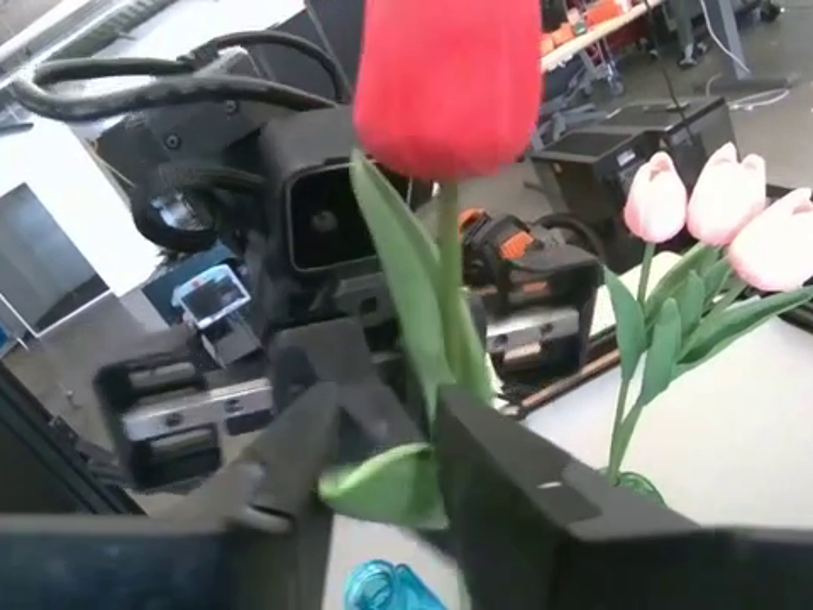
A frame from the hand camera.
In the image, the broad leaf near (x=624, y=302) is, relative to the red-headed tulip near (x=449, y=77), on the right.
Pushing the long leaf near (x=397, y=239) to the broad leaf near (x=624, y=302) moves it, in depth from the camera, farther
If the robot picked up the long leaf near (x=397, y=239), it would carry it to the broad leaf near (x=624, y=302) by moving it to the right in the frame.
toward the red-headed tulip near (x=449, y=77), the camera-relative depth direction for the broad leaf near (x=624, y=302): closer
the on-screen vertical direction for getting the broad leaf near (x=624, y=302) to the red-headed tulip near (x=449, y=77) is up
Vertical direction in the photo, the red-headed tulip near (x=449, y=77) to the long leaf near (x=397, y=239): down.
